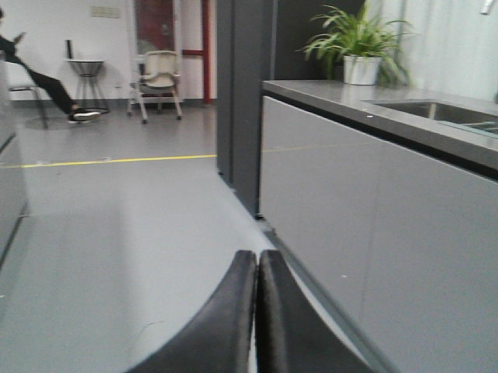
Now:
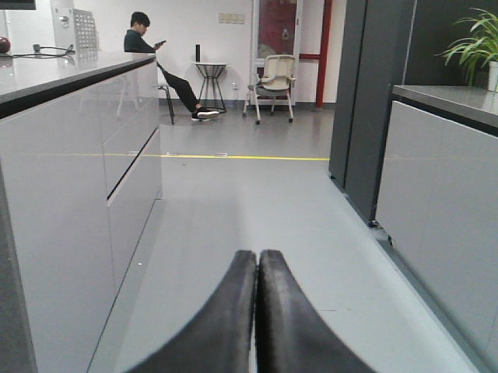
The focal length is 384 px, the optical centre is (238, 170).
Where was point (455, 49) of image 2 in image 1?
[313, 44]
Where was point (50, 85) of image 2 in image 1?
out of view
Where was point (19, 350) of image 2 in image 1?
out of view
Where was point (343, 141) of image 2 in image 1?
[226, 137]
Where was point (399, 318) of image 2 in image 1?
hidden
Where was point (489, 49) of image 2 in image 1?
[342, 44]
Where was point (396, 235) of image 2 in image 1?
[278, 226]
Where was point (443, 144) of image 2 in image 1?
[307, 136]
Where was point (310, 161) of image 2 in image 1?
[199, 158]
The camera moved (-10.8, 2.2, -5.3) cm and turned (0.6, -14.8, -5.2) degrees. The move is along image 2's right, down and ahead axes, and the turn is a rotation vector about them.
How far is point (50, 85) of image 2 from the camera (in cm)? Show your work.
In image 1: out of view, so can't triangulate
Depth by eye ≈ 84.9 cm
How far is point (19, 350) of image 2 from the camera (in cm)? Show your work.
In image 1: out of view, so can't triangulate
Depth by eye ≈ 76.3 cm
